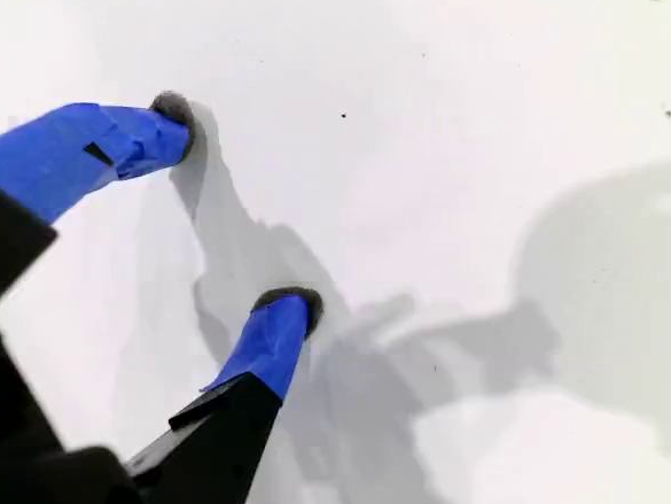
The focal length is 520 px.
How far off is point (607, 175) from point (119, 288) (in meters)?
0.145

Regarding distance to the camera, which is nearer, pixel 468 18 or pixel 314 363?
pixel 468 18

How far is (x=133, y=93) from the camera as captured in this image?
0.469 ft

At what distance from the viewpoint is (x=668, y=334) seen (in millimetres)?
104

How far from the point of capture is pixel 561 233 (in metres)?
0.107

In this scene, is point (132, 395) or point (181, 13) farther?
point (132, 395)

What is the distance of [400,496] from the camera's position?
149mm

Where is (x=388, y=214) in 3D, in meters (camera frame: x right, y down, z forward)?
(0.012, -0.009, 0.122)

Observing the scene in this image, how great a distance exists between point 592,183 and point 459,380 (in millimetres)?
57

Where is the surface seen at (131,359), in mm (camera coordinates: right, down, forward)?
(-70, 37, 180)

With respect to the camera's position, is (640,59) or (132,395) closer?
(640,59)

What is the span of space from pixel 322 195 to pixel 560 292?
0.192 feet

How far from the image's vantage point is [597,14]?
9.2 centimetres

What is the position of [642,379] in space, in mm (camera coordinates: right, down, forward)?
(65, 27, 110)

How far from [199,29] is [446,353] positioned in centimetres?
10.0

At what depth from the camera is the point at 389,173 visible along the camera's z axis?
11.9 cm

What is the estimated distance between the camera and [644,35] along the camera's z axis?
9.0 centimetres

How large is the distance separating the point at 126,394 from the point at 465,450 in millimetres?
120

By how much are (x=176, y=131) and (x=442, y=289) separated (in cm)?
7.7

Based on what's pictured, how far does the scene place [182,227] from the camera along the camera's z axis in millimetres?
151

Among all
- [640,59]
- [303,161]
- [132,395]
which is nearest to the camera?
[640,59]

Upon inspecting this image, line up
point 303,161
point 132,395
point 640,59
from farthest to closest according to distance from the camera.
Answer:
point 132,395 > point 303,161 > point 640,59

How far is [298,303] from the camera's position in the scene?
13.4 centimetres
